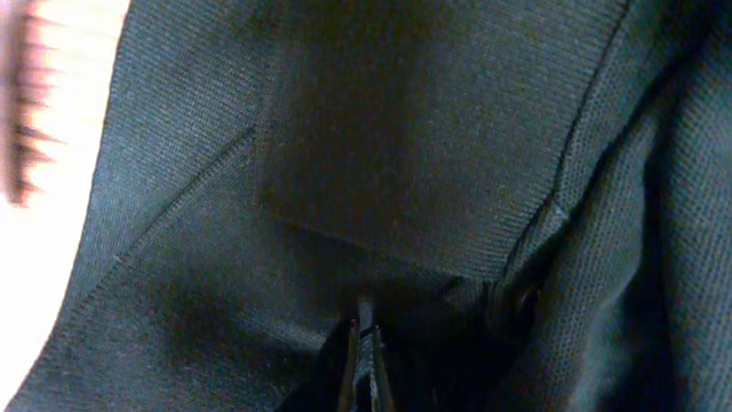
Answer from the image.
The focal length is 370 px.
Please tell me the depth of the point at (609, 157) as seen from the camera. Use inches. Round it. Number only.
3
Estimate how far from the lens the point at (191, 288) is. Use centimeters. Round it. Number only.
10
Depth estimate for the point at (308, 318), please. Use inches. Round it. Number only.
4
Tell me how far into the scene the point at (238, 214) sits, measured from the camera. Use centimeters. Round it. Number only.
9
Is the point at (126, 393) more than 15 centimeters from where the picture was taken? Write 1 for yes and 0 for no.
0
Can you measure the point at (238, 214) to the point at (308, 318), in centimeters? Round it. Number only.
3
